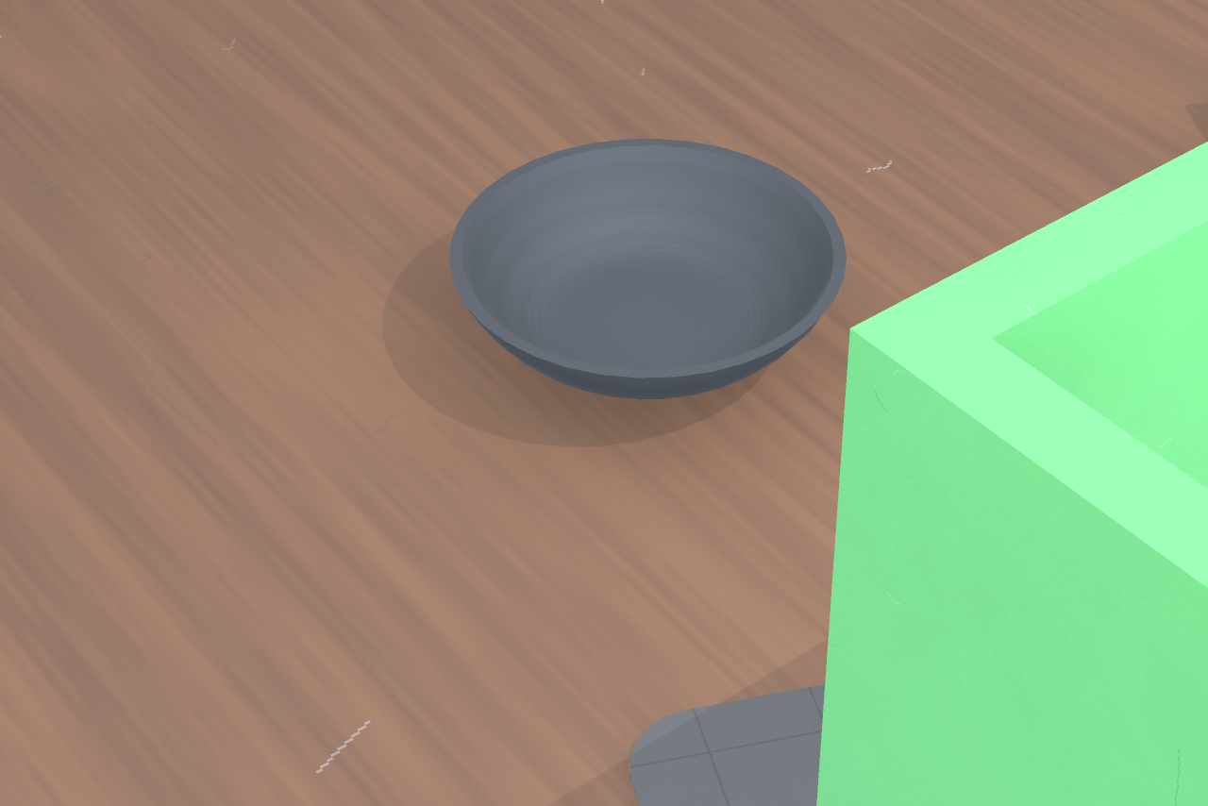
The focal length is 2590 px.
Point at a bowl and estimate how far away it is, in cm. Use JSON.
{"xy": [647, 265], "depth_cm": 64.3}
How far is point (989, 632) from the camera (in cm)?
35.9
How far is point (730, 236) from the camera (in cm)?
64.2
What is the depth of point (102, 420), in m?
0.605
